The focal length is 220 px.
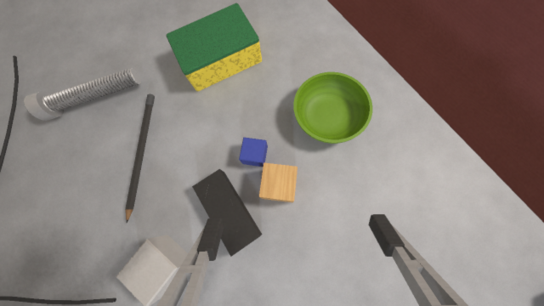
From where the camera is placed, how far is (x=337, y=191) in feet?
0.738

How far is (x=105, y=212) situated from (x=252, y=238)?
0.165 metres

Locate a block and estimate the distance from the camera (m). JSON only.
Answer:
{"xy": [278, 182], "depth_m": 0.199}

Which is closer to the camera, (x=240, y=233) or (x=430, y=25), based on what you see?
(x=240, y=233)

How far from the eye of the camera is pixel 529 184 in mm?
513

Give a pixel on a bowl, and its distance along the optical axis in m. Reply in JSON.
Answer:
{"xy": [332, 107], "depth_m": 0.246}

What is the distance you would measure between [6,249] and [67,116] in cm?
15.4

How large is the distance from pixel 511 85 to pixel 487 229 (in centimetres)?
41.5

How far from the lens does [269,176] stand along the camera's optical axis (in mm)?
201

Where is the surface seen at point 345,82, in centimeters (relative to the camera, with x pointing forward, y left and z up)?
(23.7, -8.1, 7.7)

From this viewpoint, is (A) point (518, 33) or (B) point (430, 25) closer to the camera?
(A) point (518, 33)

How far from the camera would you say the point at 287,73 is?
265 millimetres

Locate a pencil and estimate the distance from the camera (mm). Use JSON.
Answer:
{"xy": [138, 156], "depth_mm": 239}

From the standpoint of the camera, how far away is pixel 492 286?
0.641 feet

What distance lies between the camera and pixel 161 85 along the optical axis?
0.887 ft

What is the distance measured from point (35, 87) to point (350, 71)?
0.402 m

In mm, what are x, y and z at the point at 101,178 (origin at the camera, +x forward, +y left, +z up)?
(243, 191, -29)

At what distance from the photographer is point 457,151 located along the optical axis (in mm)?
229

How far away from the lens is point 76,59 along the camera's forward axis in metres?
0.289

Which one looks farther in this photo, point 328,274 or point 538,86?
point 538,86

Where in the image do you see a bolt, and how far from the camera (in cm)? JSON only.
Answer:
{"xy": [78, 94], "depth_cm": 24.8}

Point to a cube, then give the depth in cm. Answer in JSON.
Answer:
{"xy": [253, 151], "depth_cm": 21.6}

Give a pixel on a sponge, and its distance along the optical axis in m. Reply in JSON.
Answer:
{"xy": [216, 47], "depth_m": 0.233}
